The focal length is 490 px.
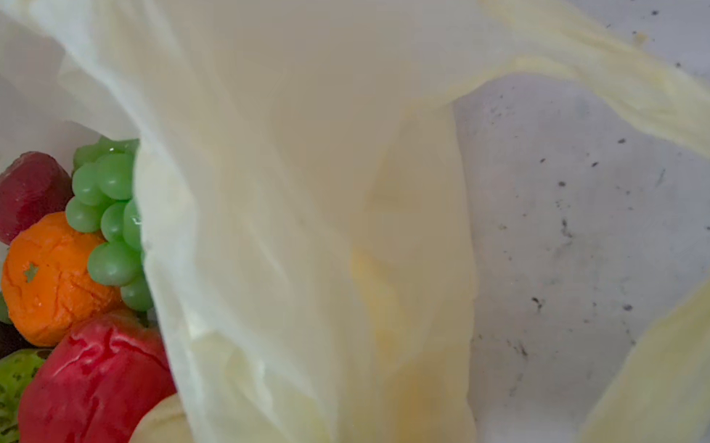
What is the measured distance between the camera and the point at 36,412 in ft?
0.60

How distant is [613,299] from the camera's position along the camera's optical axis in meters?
0.16

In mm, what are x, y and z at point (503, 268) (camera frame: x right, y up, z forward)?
(53, -16, 180)

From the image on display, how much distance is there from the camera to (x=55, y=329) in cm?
21.1

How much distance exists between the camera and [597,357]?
0.16 m

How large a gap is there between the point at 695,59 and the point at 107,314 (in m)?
0.24

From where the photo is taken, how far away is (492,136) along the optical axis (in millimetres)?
191

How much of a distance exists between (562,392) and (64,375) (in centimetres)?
17.9

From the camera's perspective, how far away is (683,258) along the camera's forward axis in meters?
0.16

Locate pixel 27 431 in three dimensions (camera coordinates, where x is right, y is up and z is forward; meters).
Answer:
(-0.125, -0.074, 0.183)

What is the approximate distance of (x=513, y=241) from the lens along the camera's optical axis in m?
0.18

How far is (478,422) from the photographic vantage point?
6.81 inches

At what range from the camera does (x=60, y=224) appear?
8.39 inches

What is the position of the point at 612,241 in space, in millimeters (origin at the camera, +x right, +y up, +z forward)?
(85, -6, 166)

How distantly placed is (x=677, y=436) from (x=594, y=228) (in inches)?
2.42

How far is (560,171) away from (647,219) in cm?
3.1
